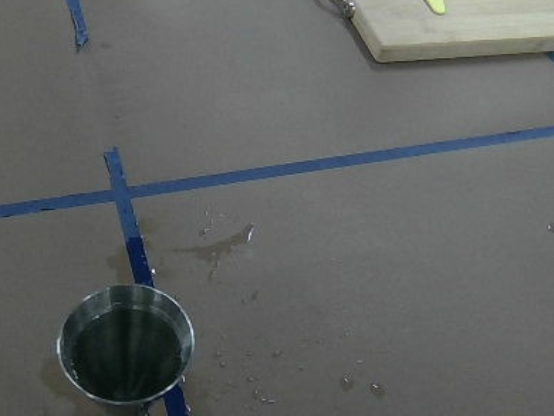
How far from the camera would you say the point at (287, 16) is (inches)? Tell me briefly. 22.9 inches or so.
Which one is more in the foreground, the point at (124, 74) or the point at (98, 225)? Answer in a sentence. It's the point at (98, 225).
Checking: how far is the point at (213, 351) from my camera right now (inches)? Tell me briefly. 14.2 inches, roughly.
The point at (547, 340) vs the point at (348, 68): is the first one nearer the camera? yes
